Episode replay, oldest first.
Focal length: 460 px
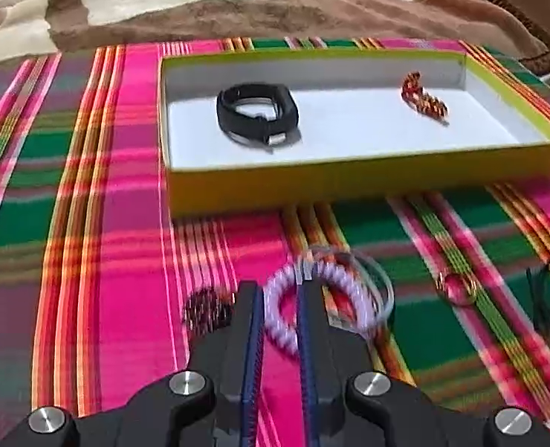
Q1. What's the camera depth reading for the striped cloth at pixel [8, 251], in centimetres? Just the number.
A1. 21.7

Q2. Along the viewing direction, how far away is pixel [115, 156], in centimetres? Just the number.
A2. 28.5

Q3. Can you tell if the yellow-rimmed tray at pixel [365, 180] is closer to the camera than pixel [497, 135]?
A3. yes

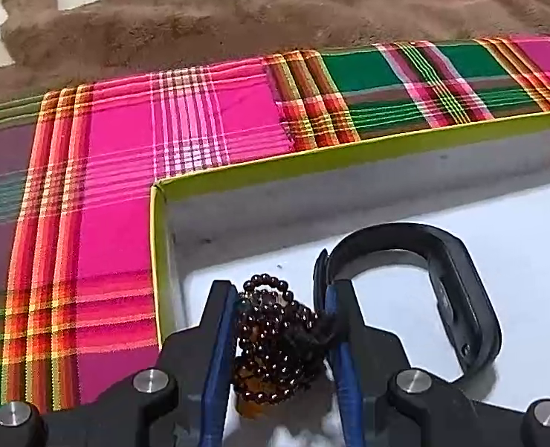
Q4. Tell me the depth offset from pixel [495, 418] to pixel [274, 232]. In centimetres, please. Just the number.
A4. 9.4

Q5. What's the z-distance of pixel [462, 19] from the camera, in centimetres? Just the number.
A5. 39.7

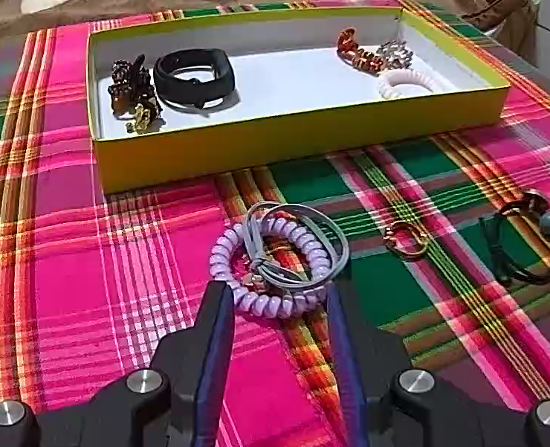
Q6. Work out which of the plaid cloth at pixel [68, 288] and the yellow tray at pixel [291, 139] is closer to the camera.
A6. plaid cloth

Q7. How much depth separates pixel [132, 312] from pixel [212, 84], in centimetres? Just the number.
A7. 10.1

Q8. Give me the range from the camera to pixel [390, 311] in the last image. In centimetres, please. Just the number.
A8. 19.1

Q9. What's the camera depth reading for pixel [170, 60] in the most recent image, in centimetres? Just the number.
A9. 31.4

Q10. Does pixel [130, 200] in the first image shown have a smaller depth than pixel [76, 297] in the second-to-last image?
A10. no

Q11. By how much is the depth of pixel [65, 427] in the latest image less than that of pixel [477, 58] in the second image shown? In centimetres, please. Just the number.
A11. 18.1

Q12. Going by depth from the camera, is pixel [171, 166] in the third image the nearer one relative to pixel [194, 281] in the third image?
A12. no

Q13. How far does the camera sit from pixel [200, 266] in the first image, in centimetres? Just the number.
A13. 22.5

